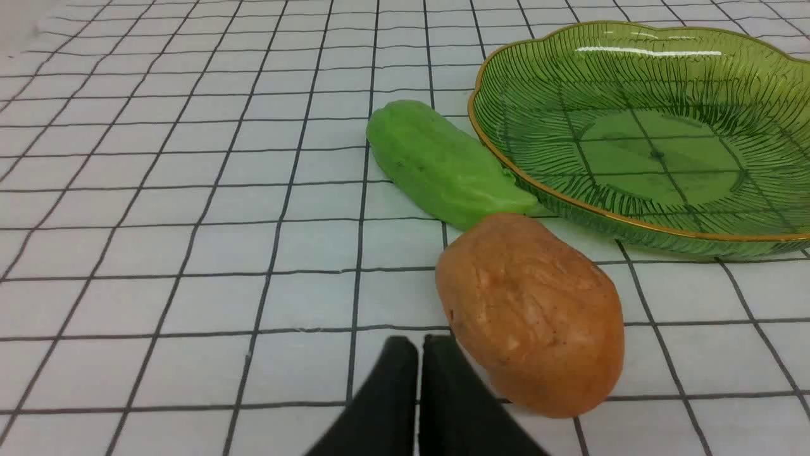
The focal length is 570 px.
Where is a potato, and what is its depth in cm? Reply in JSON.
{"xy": [527, 295], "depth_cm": 21.8}
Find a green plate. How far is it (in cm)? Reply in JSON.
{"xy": [642, 121], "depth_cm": 40.8}
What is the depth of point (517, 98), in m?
0.414
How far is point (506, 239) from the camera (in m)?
0.239
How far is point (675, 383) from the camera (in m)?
0.253
